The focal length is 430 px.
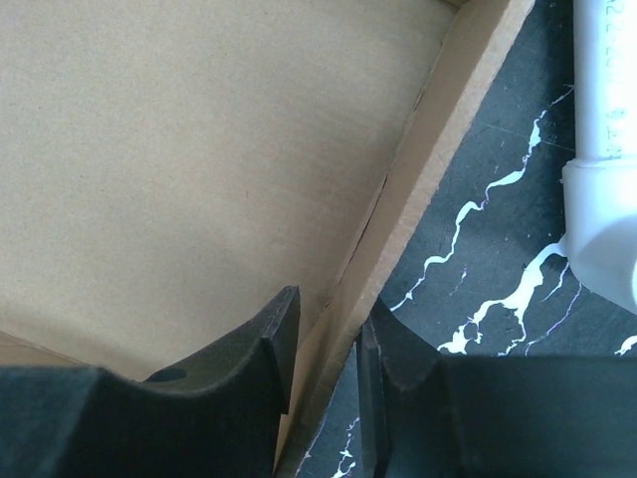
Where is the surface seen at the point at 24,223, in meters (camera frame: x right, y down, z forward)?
(-0.110, -0.006, 0.169)

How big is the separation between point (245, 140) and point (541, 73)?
108mm

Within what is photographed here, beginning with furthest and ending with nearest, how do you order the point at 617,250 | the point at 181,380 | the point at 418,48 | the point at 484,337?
1. the point at 484,337
2. the point at 418,48
3. the point at 617,250
4. the point at 181,380

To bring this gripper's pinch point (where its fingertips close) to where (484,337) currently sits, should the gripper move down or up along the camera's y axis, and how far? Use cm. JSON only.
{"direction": "down", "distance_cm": 2.1}

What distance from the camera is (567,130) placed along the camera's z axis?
5.94 inches

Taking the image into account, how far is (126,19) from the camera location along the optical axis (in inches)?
5.94

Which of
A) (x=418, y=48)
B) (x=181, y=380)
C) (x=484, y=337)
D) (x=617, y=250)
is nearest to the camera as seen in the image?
(x=181, y=380)

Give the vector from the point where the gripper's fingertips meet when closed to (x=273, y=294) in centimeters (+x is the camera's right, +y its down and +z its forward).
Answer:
(-2.0, 0.3, 2.1)

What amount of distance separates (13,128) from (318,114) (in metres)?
0.110

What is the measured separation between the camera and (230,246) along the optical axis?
0.548 feet

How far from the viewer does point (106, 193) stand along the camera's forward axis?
0.165 m

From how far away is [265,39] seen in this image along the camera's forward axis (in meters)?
0.150

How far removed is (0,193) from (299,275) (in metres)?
0.114

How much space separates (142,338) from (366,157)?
114 mm

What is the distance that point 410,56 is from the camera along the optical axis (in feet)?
0.487

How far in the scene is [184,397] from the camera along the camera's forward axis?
1.77 inches

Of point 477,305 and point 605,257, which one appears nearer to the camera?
point 605,257

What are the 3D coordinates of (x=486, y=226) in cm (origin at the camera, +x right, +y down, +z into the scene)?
(6.4, -0.5, 16.0)

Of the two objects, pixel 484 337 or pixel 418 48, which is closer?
pixel 418 48

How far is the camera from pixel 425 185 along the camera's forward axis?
9.7 cm

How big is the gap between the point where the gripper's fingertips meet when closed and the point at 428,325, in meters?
0.049

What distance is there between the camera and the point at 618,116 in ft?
0.408

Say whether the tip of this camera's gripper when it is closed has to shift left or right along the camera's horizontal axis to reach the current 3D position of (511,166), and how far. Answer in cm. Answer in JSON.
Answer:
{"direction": "right", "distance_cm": 6.9}

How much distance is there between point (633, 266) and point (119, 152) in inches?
6.72

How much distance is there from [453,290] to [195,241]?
0.101 m

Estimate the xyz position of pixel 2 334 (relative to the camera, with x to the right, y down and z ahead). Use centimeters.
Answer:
(-12.4, 3.8, 17.7)

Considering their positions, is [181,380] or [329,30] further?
[329,30]
